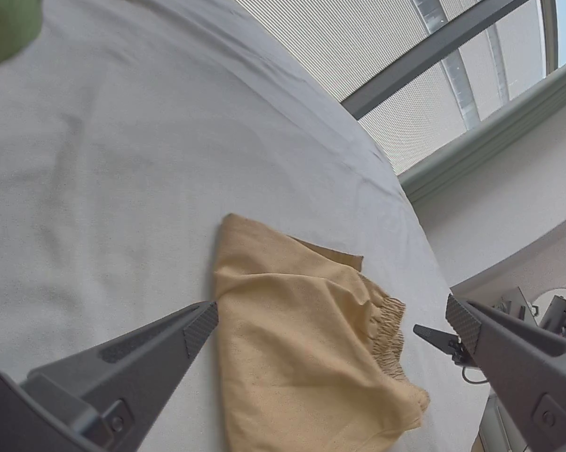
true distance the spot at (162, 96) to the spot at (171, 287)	0.212 metres.
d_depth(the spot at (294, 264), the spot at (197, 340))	0.158 metres.
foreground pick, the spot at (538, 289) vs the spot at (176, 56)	The spot at (176, 56).
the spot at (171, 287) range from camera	0.183 metres.
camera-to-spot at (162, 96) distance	0.250 metres.
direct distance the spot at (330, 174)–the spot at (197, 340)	0.471 metres.
